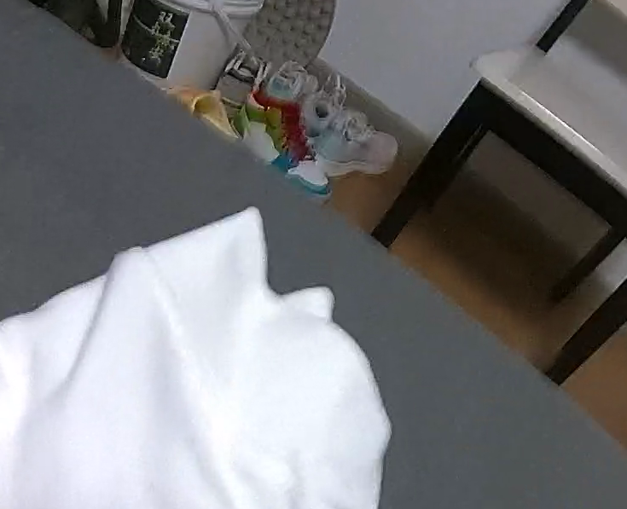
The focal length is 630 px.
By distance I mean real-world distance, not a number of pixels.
As the crow flies, the spot at pixel (132, 235) to the spot at pixel (476, 193) is 116.6 cm.
Depth-wise, of the spot at pixel (132, 235) and the spot at pixel (455, 45), the nearer is the spot at pixel (132, 235).
Measured from the camera, the white T-shirt located at (47, 473) is 12.4 cm away.
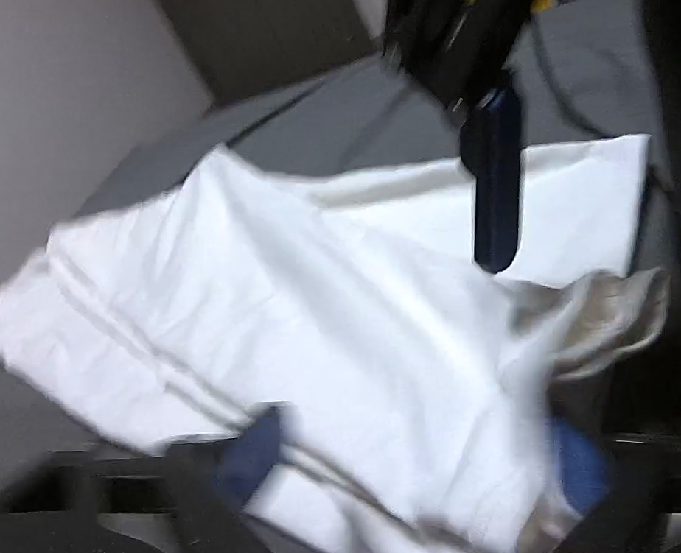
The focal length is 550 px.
As the crow flies, the grey bed located at (340, 108) to the white garment located at (340, 300) is 31.0 cm.
Depth-wise, of the white garment located at (340, 300) and the spot at pixel (332, 205), the nearer is the white garment located at (340, 300).
Measured from the camera, the grey bed located at (340, 108) is 53.3 cm away.
